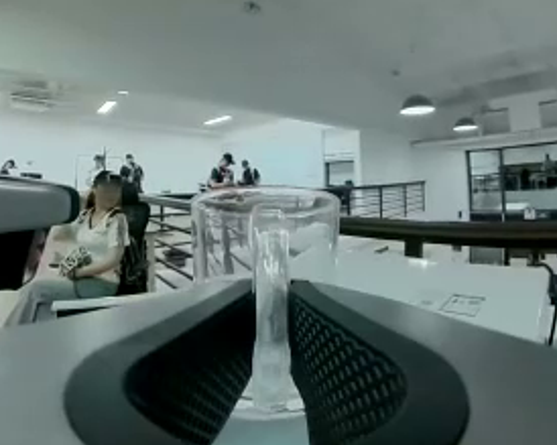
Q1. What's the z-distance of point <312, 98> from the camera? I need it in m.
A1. 4.626 m.

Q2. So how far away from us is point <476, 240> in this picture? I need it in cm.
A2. 88.6 cm.

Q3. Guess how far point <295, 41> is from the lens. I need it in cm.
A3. 405.9 cm.

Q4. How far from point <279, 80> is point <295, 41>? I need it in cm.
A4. 69.2 cm.

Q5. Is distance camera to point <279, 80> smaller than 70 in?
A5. No.

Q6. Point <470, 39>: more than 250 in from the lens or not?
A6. No.

